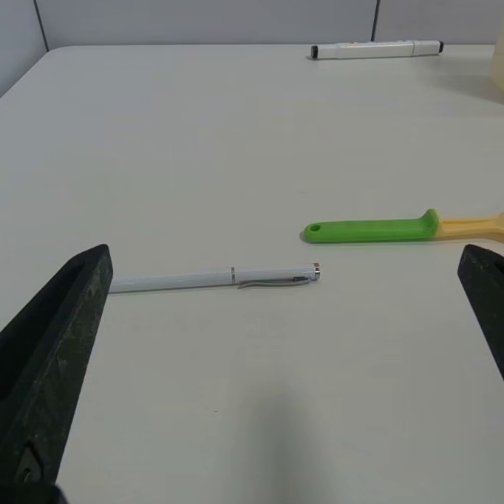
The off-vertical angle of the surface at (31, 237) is 90°.
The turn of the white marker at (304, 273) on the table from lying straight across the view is 4°.
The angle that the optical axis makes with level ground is 39°.
